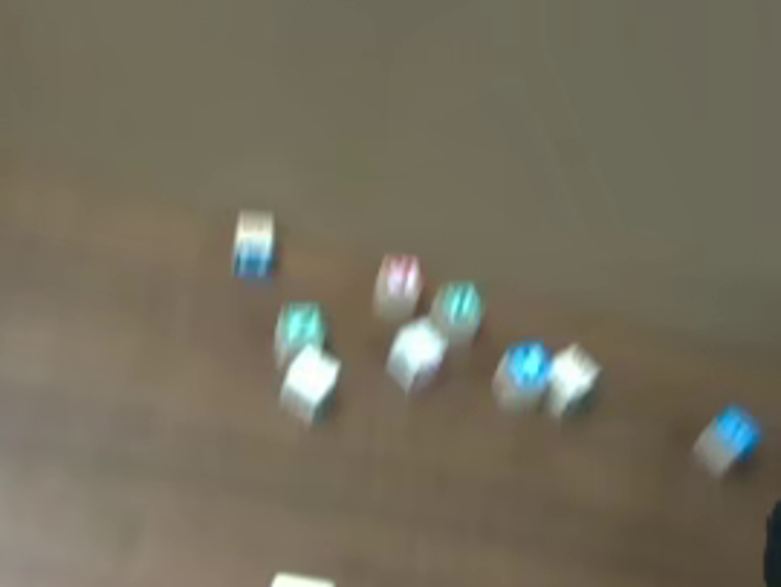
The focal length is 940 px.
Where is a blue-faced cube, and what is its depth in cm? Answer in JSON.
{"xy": [730, 438], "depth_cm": 72.3}
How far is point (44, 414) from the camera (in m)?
0.65
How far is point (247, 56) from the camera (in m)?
0.69
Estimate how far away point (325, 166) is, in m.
0.76
